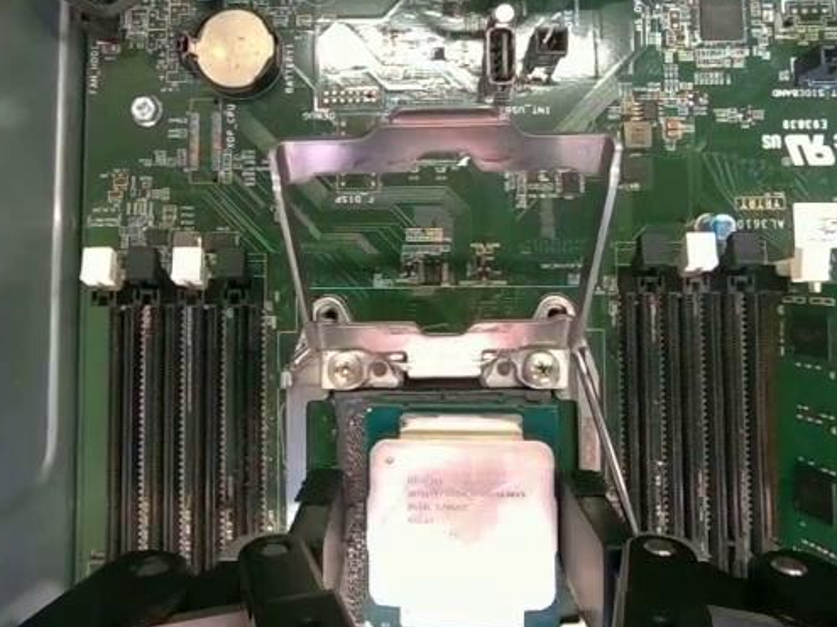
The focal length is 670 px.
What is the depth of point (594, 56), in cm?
16.9
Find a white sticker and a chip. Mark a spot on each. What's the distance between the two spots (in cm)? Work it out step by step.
White sticker: at (819, 222), depth ~ 16.5 cm
Chip: at (722, 16), depth ~ 16.9 cm
Offset across the image ~ 5.7 cm
Depth offset = 16.9 - 16.5 = 0.4 cm
Straight-line distance = sqrt(offset across the image**2 + depth offset**2) = sqrt(5.7**2 + 0.4**2) = 5.7 cm
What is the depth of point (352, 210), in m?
0.17
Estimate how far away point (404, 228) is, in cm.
16.7
